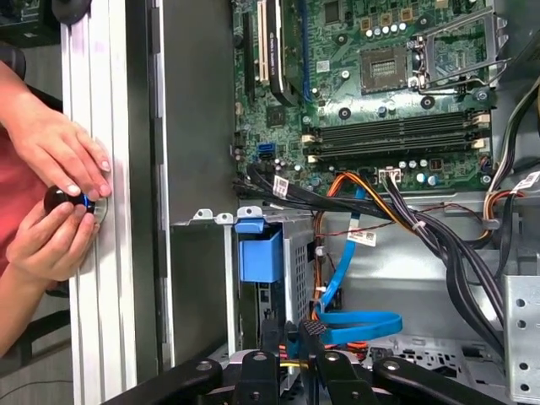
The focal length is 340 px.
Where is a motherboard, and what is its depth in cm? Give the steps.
Location: (338, 94)
Opposite edges: (235, 97), (494, 97)
Apparent size = 494 − 235 = 259 px
Physical size ≈ 25.1 cm
Distance = focal length × physical size ÷ apparent size = 340 × 25.1 ÷ 259 = 32.9 cm
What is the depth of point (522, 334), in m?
0.158
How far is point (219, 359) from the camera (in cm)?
27.1
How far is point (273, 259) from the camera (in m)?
0.211
